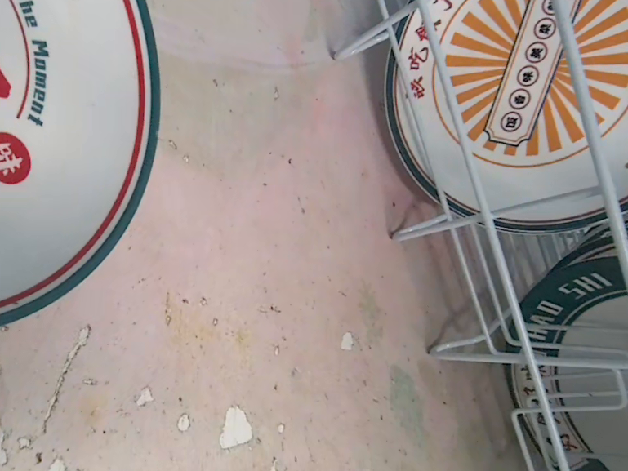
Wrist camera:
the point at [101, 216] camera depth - 19.8 centimetres
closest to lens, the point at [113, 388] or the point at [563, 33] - the point at [113, 388]
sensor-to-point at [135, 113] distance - 22.3 centimetres
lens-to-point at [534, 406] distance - 47.8 centimetres
